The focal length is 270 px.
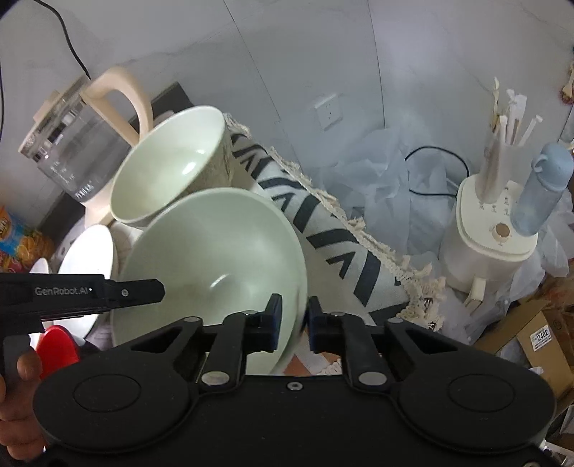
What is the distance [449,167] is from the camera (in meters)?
0.733

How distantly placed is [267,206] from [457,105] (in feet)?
2.294

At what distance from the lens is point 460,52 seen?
0.422m

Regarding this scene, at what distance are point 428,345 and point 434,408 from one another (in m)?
0.033

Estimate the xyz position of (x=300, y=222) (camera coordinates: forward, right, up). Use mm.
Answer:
(234, 5, 13)

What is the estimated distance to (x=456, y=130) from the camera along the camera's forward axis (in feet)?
2.057

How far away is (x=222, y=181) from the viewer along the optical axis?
0.235m

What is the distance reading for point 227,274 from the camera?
19.5 cm

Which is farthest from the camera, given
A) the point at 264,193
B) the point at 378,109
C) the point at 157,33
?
the point at 378,109

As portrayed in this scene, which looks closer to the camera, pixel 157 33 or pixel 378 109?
pixel 157 33

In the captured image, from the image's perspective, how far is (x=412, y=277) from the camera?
20.0cm

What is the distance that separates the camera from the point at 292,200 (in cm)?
24.6

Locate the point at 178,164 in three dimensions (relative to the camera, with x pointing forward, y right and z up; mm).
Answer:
(297, -143, 89)

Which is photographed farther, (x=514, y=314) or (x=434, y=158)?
(x=434, y=158)

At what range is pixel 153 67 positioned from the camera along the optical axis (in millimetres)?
379

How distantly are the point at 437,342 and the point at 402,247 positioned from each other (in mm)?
686

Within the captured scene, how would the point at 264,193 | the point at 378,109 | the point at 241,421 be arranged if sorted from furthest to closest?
the point at 378,109 → the point at 264,193 → the point at 241,421

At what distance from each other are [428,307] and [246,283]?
0.461 feet

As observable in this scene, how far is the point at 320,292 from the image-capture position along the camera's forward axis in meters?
0.202

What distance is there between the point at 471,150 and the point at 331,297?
2.336ft

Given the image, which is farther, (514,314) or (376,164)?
(376,164)

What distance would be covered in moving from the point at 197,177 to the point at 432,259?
1.921 ft

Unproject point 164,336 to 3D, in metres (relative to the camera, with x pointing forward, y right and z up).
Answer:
(0.077, -0.043, -0.033)
